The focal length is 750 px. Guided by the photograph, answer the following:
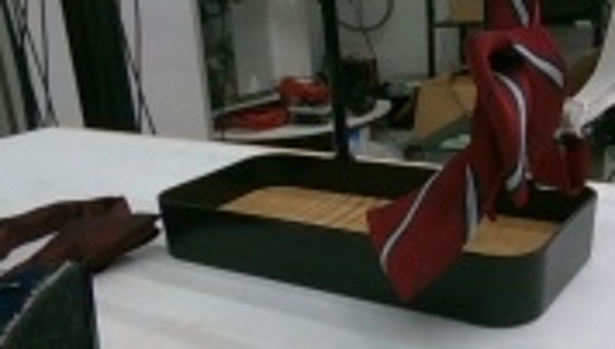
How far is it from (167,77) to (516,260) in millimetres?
2450

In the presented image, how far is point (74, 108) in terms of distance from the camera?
5.283 ft

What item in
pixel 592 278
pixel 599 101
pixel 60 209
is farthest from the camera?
pixel 60 209

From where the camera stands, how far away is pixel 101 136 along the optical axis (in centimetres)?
68.6

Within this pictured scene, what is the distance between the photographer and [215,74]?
122.49 inches

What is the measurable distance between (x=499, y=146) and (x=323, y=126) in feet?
8.835

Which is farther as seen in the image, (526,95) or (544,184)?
(544,184)

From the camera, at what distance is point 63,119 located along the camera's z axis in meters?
1.634

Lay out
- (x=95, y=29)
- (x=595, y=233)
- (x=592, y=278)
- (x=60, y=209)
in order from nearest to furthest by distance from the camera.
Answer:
(x=592, y=278), (x=595, y=233), (x=60, y=209), (x=95, y=29)

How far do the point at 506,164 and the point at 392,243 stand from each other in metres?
0.063

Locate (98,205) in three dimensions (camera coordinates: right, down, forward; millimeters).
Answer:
(-122, 19, 442)

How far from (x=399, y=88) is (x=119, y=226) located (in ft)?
9.788

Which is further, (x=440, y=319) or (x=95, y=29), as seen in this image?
(x=95, y=29)

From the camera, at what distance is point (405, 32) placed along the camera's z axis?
11.173 ft

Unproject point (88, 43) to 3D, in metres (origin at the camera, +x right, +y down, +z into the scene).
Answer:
(-0.420, -0.247, 1.492)

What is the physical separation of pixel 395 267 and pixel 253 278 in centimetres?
9.7

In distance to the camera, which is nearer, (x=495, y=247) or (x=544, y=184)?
(x=544, y=184)

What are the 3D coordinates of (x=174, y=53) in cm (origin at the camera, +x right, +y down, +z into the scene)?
(-45.3, -40.5, 265.1)

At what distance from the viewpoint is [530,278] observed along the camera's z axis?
275mm

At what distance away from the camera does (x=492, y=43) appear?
0.806 ft

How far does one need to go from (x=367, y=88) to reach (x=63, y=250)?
295.3 centimetres

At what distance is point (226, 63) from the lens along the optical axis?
124.19 inches

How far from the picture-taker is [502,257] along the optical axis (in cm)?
27.3
